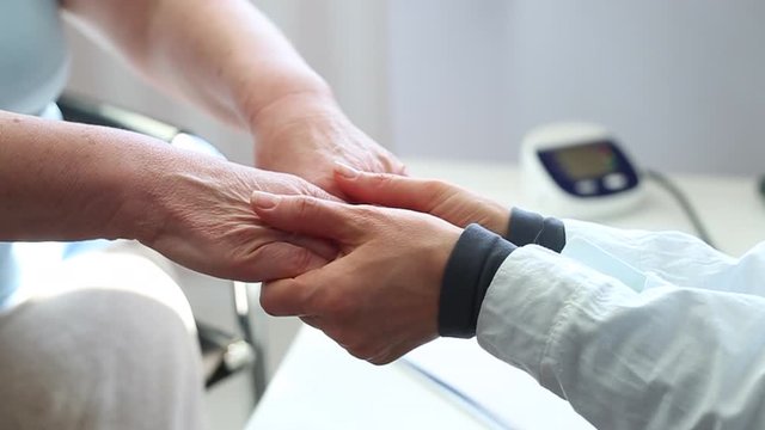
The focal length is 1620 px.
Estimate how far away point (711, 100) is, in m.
1.693
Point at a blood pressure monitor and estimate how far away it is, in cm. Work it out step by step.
Pixel: (577, 171)
Edge pixels: (521, 151), (642, 194)
Apparent span = √((642 - 521)² + (194 - 151)²) = 128 px
Physical span ≈ 12.0 cm
Depth = focal length × physical span / apparent span = 1620 × 12.0 / 128 = 151.9 cm
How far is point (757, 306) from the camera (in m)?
1.041
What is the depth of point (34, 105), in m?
1.300
